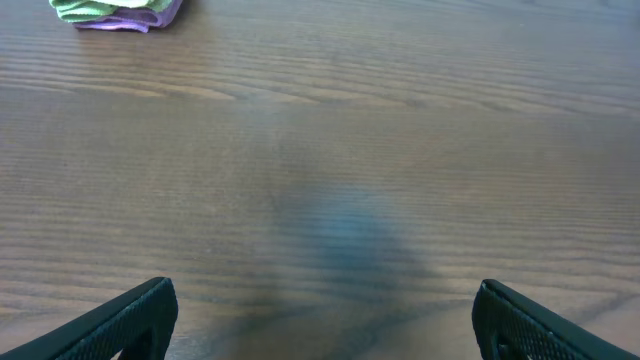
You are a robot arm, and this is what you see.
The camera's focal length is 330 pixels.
range the spot at (365, 43) to the brown wood-grain tabletop at (421, 119) = 12.6 centimetres.
nearer to lens (the spot at (208, 19) / the brown wood-grain tabletop at (421, 119)) = The brown wood-grain tabletop at (421, 119).
how much farther the spot at (293, 78) is than the spot at (289, 136) = 4.5 centimetres.
